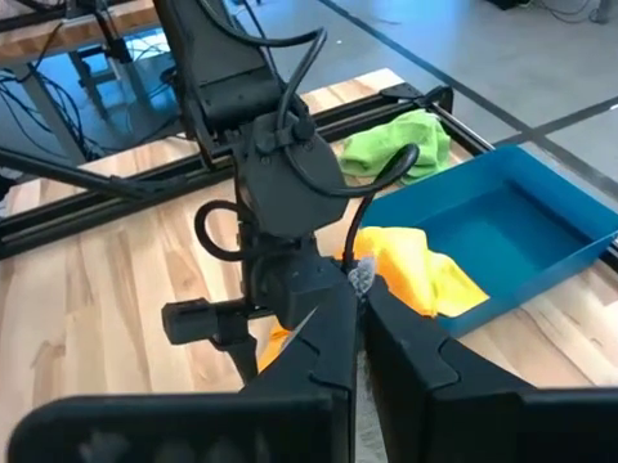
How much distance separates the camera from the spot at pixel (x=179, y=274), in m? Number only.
0.569
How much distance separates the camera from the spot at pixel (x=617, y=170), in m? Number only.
1.753
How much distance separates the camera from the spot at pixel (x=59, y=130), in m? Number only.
1.559
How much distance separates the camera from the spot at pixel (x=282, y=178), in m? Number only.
0.251
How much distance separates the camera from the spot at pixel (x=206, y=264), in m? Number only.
0.576
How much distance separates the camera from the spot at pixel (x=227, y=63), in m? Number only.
0.292
